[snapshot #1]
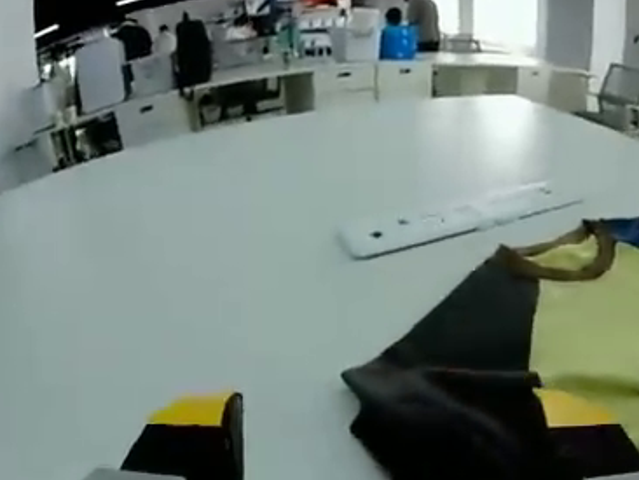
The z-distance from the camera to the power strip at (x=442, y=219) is 0.37 m.
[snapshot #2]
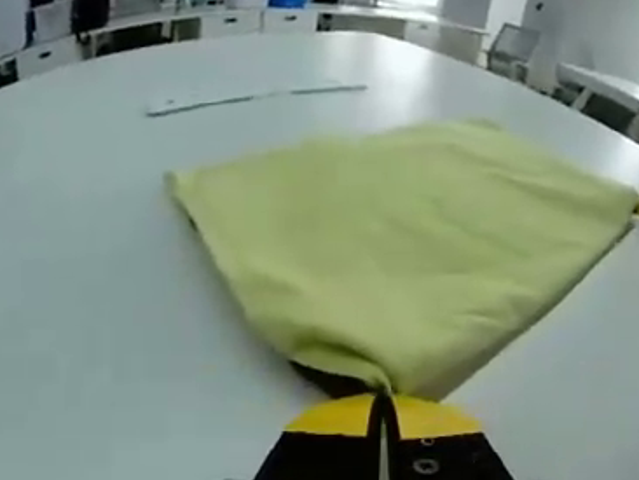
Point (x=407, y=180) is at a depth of 0.27 m.
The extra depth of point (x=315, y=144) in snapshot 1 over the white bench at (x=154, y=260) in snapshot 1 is 0.28 m.
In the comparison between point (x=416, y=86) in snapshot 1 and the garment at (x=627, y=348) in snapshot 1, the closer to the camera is the garment at (x=627, y=348) in snapshot 1.
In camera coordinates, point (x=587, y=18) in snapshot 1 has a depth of 2.61 m.
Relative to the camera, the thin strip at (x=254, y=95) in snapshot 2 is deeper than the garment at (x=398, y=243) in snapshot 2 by 0.23 m.
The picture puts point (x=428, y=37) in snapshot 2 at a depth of 2.81 m.
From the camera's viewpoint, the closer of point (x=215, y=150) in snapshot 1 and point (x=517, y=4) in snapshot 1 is point (x=215, y=150) in snapshot 1.
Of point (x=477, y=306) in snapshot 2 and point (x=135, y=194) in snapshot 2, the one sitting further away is point (x=135, y=194) in snapshot 2.
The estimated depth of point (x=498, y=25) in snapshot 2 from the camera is 3.34 m.
